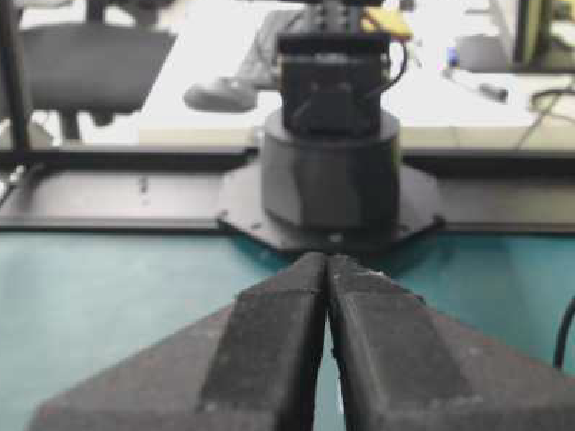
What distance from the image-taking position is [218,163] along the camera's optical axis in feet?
2.828

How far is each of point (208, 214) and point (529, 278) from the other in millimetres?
278

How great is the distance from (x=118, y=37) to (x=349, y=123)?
156.2cm

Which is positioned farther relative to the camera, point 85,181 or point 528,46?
point 528,46

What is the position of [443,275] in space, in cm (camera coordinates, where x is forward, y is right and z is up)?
(68.5, 12.0, -4.6)

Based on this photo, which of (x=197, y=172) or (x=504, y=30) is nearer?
(x=197, y=172)

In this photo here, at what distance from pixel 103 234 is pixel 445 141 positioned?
19.30 inches

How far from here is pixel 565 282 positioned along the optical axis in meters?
0.676

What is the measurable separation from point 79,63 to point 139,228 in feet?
4.295

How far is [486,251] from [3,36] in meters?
0.474

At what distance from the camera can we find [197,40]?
134.6 cm

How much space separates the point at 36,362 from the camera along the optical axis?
1.963ft

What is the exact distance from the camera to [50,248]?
0.730 meters

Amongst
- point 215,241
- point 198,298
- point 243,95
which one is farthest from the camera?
point 243,95

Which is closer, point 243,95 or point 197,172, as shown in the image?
point 197,172

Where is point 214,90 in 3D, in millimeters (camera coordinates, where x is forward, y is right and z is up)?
(1124, -90, 154)

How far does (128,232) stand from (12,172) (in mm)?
183

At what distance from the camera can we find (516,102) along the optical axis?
3.764 feet

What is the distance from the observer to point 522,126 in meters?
1.080

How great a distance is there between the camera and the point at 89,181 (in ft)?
2.770

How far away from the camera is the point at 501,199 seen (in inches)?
31.80

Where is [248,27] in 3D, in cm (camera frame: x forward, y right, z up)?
(139.4, -5.9, 28.8)

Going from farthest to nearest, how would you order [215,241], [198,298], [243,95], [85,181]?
[243,95] > [85,181] > [215,241] > [198,298]
